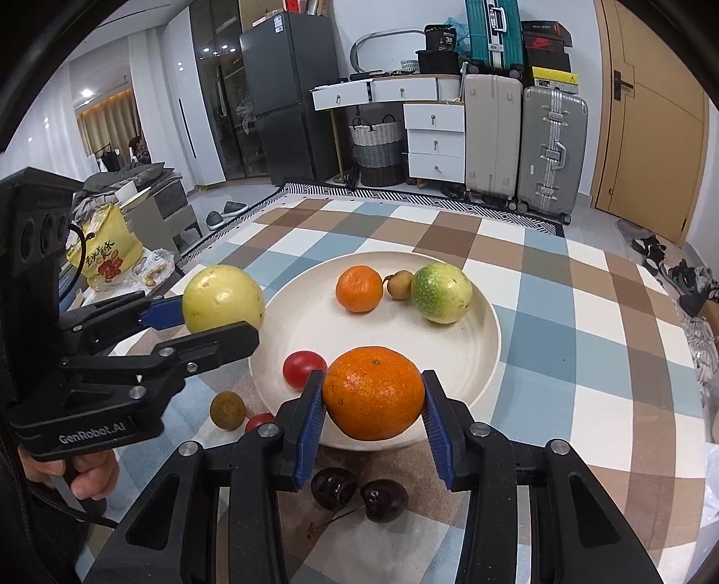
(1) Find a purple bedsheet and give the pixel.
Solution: I don't see the purple bedsheet anywhere in the frame.
